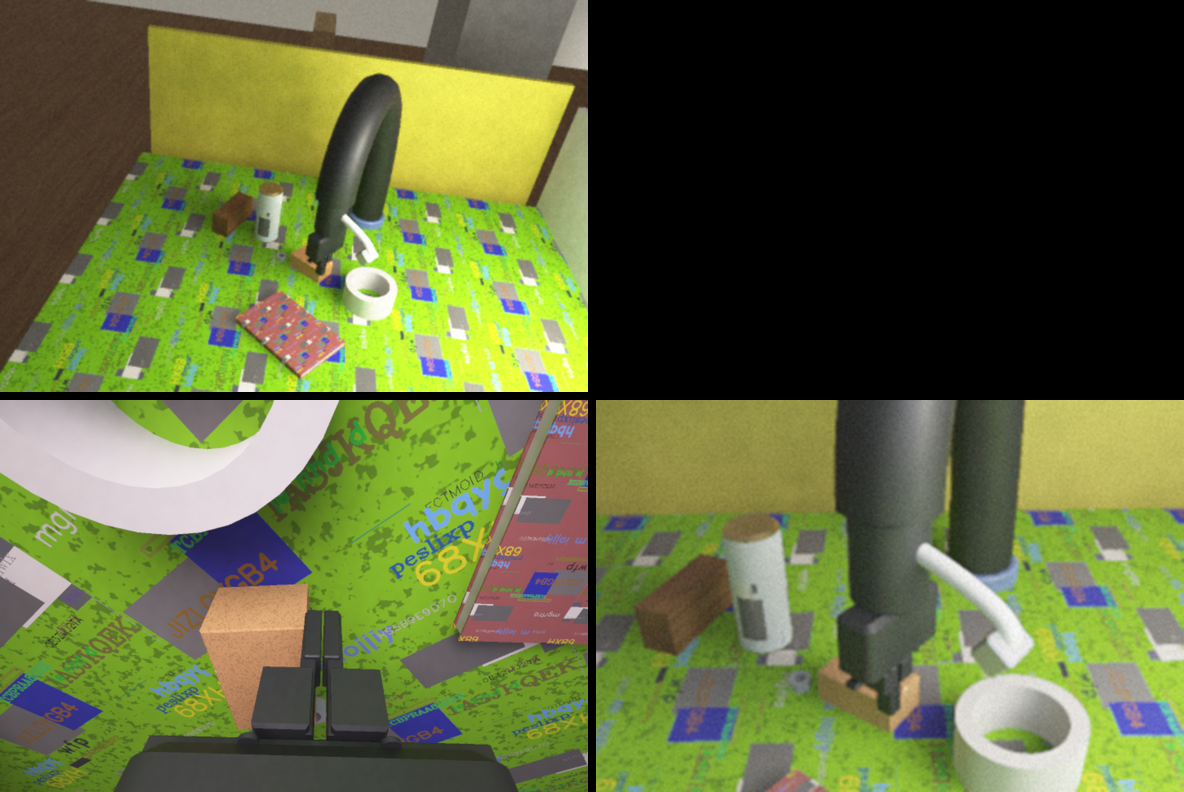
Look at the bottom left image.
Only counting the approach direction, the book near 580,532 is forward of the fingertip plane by 1.2 in.
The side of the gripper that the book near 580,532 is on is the right.
